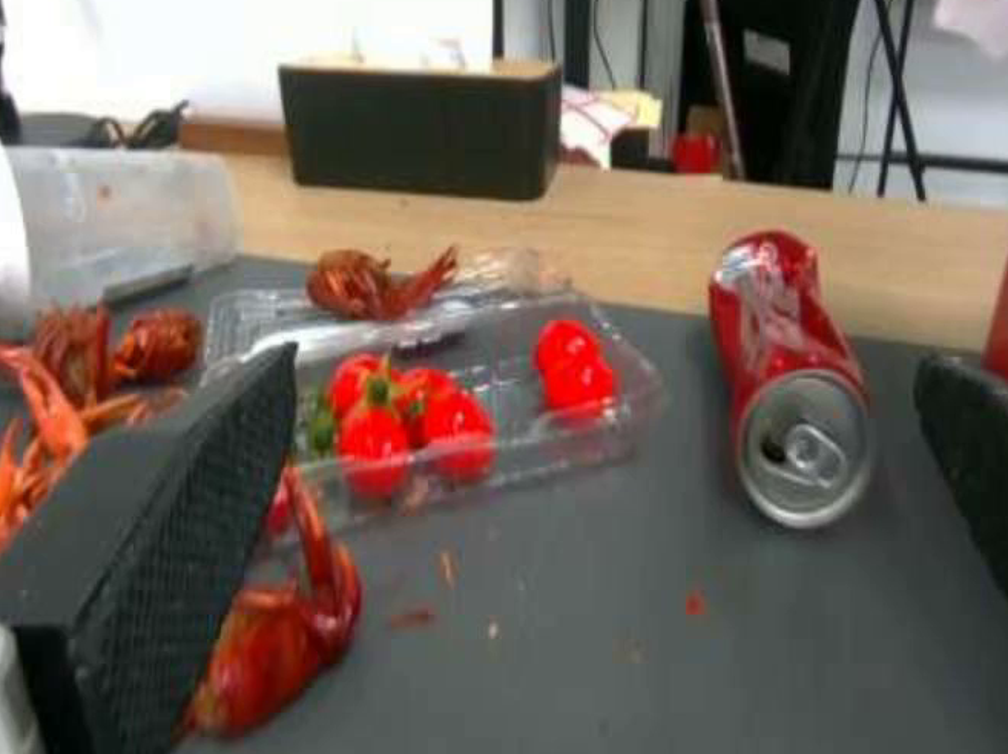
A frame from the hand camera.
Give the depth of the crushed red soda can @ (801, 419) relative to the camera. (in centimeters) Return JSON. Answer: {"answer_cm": 30.0}
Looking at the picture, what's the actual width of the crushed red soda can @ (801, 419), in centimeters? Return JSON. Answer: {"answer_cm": 5.0}
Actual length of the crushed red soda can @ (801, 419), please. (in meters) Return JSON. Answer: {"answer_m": 0.141}
